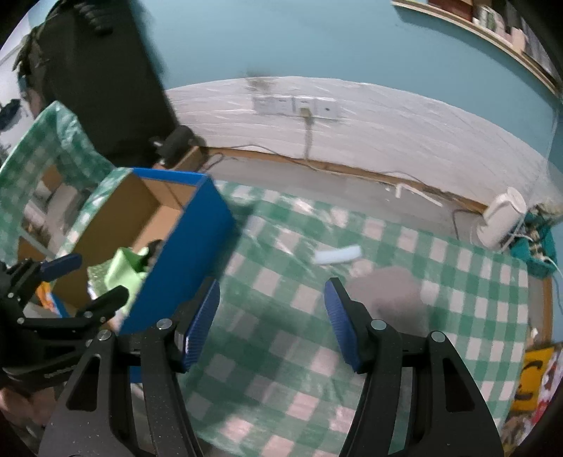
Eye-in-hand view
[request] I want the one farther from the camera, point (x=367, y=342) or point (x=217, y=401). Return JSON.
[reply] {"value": "point (x=217, y=401)"}
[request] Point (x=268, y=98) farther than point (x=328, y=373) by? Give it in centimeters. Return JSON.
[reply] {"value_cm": 51.5}
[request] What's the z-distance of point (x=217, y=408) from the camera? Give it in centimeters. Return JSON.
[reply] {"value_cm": 20.7}
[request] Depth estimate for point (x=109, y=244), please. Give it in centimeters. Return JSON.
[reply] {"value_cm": 35.0}
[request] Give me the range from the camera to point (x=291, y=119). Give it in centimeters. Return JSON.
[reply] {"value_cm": 79.4}
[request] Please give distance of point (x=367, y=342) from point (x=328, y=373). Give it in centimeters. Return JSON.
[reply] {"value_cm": 22.3}
